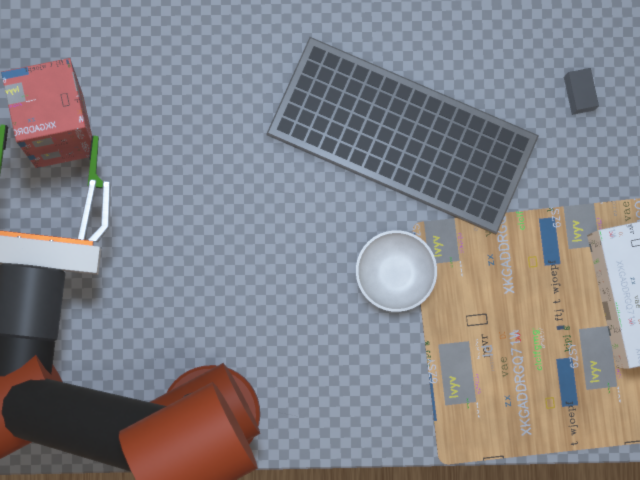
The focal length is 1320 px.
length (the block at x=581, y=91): 0.05 meters
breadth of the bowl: 0.09 meters
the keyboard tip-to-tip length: 0.30 meters
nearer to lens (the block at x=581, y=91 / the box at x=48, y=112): the box
